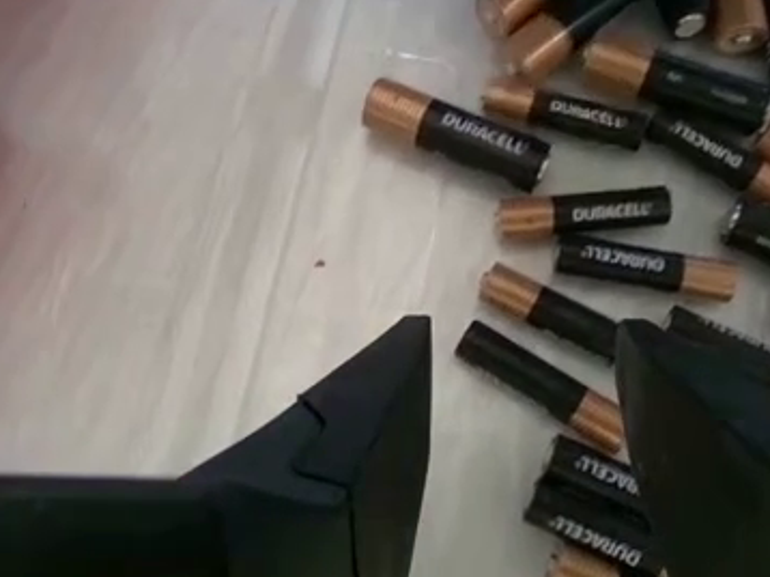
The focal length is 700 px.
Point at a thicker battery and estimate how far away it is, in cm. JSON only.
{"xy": [426, 123], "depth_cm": 17.7}
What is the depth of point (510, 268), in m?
0.169
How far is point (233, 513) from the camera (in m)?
0.039
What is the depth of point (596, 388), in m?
0.165
